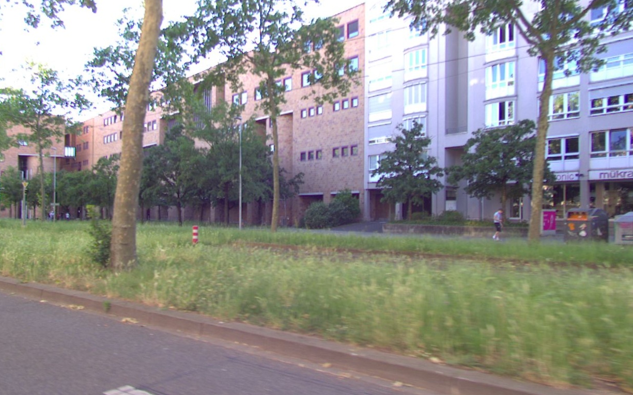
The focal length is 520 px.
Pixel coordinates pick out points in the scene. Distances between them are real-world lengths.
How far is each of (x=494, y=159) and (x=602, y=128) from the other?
8091mm

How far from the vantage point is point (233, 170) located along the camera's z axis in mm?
40450

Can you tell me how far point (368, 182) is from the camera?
47722 mm

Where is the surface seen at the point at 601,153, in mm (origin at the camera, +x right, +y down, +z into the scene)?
(17531, -2632, 34067)

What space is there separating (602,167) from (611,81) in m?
5.09

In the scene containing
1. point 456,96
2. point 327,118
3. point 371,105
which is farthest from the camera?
point 327,118

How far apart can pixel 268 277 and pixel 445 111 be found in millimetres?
36858

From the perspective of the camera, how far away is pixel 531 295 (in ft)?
20.5

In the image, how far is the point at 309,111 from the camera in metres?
53.7

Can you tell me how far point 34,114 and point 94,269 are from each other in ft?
101

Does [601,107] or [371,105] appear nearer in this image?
[601,107]

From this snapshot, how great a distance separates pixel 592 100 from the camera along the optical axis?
34889 mm

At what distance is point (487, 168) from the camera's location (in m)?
31.0

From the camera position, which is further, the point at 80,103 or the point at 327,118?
the point at 327,118

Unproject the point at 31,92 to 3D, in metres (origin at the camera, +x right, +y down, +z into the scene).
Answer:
(-22.05, -7.95, 37.88)

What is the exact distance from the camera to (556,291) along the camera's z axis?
6592 millimetres

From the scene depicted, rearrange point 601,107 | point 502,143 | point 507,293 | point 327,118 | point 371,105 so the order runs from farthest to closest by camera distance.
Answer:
point 327,118
point 371,105
point 601,107
point 502,143
point 507,293

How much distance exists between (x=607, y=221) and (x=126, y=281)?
2342cm

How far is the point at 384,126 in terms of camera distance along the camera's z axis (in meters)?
46.5

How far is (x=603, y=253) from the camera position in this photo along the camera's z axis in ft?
44.8

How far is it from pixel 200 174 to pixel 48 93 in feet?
42.6

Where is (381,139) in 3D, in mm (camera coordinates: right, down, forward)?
(5656, -5019, 46654)

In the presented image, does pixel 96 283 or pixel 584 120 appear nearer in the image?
pixel 96 283
